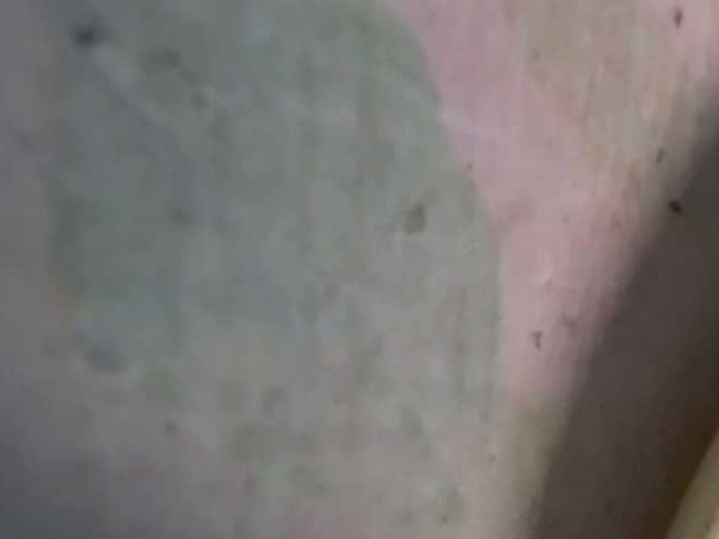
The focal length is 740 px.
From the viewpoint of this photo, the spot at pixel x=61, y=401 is 5.2 cm away.
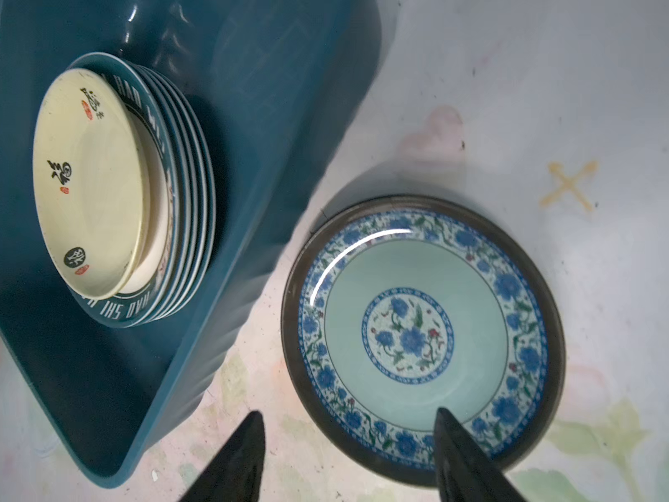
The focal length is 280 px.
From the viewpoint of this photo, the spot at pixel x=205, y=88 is 22.1 cm away.
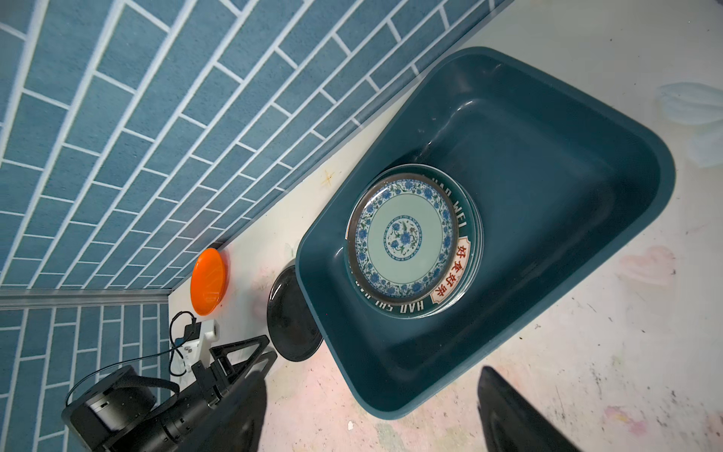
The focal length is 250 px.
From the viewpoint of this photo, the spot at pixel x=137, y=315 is 73.1 cm away.
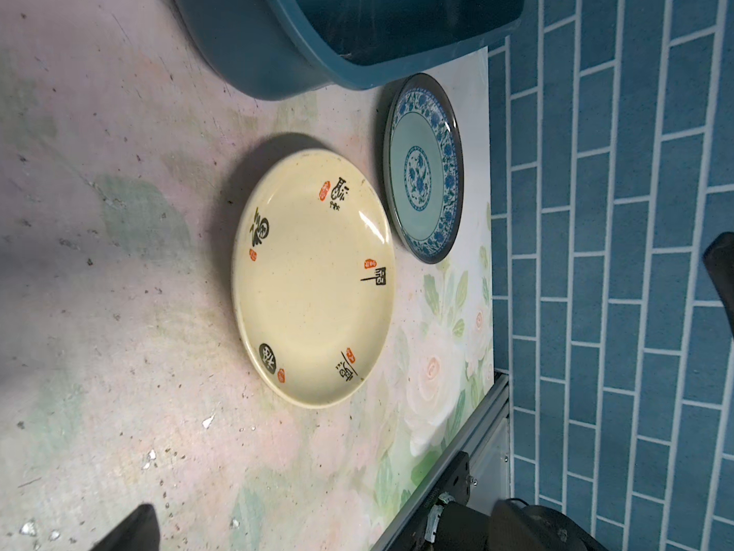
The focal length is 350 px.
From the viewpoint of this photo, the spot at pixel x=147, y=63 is 14.9 cm away.
